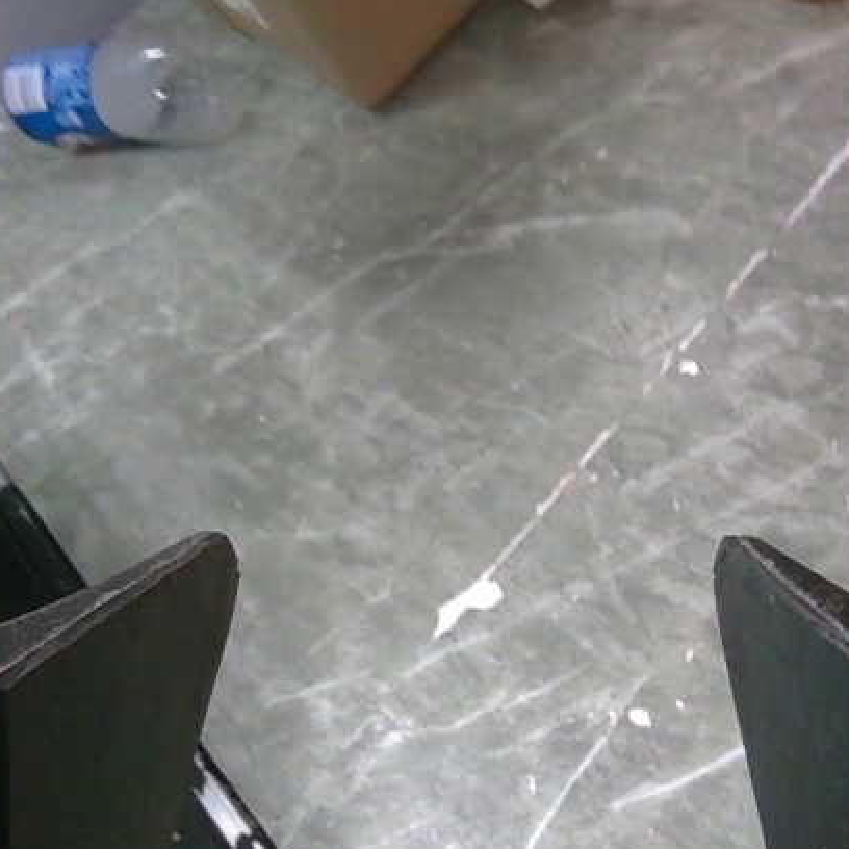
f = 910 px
Imagine arms parked at each side of the frame. Which arm, left or right, would need to stretch more to reach the blue-capped bottle seen at column 109, row 92?
right
To make the centring error on the blue-capped bottle seen at column 109, row 92 worse, should the camera be rotated right or left?
right
